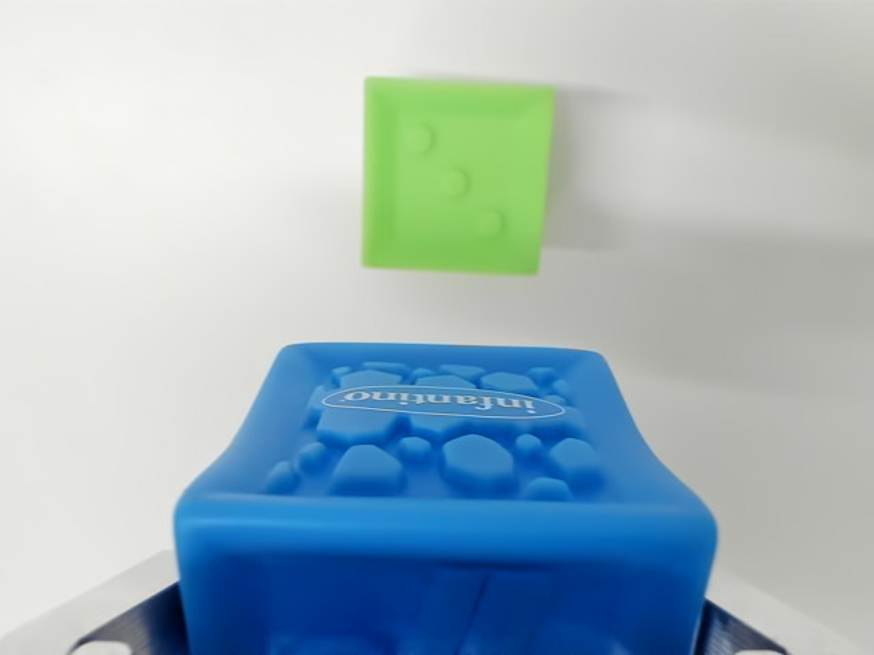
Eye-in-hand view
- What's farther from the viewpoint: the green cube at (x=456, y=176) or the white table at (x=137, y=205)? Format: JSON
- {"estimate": "white table"}
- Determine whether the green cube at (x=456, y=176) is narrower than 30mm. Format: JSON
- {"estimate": false}
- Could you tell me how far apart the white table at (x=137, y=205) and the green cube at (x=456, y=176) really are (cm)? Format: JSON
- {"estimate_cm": 12.6}
